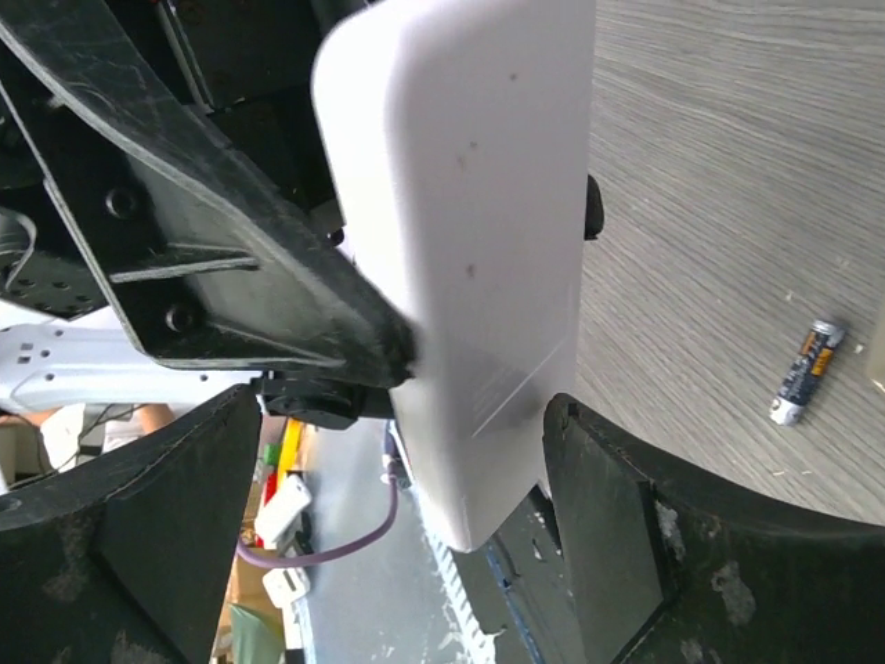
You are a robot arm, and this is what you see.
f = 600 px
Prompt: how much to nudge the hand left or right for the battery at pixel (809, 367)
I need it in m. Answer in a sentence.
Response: Lining my fingers up with the battery at pixel (809, 367) takes a sideways move of 0.151 metres to the right.

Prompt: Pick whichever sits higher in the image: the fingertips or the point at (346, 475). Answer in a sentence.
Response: In the image, the fingertips appear higher than the point at (346, 475).

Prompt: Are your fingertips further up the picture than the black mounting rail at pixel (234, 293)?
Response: No.

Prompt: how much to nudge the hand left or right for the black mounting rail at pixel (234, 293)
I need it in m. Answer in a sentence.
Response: Lining my fingers up with the black mounting rail at pixel (234, 293) takes a sideways move of 0.037 metres to the left.

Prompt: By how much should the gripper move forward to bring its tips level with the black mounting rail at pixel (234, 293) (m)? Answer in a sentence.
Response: The forward distance from the fingertips along the gripper's pointing direction to the black mounting rail at pixel (234, 293) is 0.010 metres.

